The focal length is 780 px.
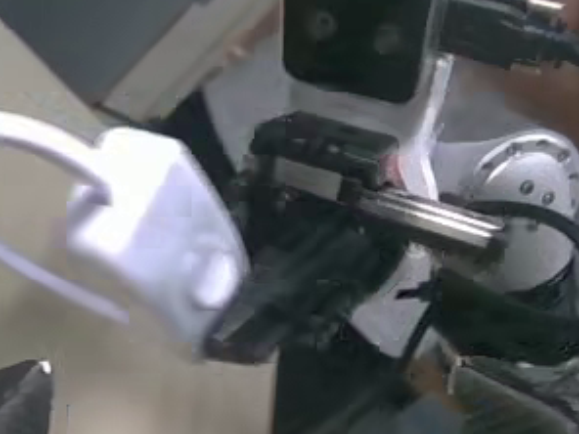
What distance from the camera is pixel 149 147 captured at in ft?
0.50

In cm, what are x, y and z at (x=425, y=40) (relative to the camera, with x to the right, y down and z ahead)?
(3.5, -4.7, 21.9)

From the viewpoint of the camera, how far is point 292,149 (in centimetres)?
23.5

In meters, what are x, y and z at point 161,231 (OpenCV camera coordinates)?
(-0.025, 0.003, 0.149)

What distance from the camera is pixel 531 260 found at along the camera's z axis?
337mm

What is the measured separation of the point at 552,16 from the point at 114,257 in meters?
0.14

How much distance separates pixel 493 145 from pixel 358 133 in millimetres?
107

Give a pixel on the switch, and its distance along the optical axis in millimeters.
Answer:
(163, 231), 150 millimeters

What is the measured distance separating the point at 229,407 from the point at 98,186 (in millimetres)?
310

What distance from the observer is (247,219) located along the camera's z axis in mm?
233

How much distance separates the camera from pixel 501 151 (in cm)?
32.7

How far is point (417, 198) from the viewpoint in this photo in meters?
0.23

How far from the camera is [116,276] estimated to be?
0.14m

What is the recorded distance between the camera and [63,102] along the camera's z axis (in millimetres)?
635

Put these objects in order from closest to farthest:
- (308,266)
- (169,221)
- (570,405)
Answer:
(570,405), (169,221), (308,266)

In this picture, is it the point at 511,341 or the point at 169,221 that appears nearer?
the point at 169,221

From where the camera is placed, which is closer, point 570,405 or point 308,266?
point 570,405

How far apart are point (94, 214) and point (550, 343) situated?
0.26 meters
